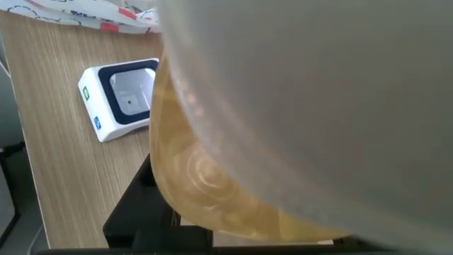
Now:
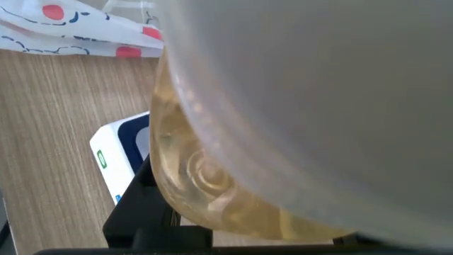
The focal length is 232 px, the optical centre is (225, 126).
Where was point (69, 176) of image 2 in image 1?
[62, 104]
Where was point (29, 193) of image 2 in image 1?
[35, 110]
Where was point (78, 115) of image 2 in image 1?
[70, 66]
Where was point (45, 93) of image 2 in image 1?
[48, 48]
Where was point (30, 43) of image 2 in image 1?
[41, 13]
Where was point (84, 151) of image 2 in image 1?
[74, 91]
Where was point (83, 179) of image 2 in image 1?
[72, 108]
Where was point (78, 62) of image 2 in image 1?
[72, 30]
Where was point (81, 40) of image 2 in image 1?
[75, 14]
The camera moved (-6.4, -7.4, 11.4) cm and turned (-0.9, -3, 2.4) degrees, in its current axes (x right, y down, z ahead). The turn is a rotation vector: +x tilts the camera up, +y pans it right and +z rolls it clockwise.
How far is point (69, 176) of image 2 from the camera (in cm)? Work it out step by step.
In image 1: (62, 104)
Lens distortion: small
Corrected for the turn = (62, 104) rotated by (0.9, 3, -2.4) degrees = (78, 108)
Shift in y = 108 − 176 = -68 px
Pixels from centre = 108 − 126 = -18 px
Depth = (focal length × move down − pixels from centre × move ahead) / shift = (232 × (-7.4) − (-18) × 11.4) / (-68) = (-1716.8 − (-205.2)) / (-68) = -1511.6 / (-68) = 22.2 cm
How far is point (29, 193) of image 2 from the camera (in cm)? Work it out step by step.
In image 1: (35, 110)
Lens distortion: small
Corrected for the turn = (35, 110) rotated by (0.9, 3, -2.4) degrees = (54, 114)
Shift in y = 114 − 193 = -79 px
Pixels from centre = 114 − 126 = -12 px
Depth = (focal length × move down − pixels from centre × move ahead) / shift = (232 × (-7.4) − (-12) × 11.4) / (-79) = (-1716.8 − (-136.8)) / (-79) = -1580 / (-79) = 20.0 cm
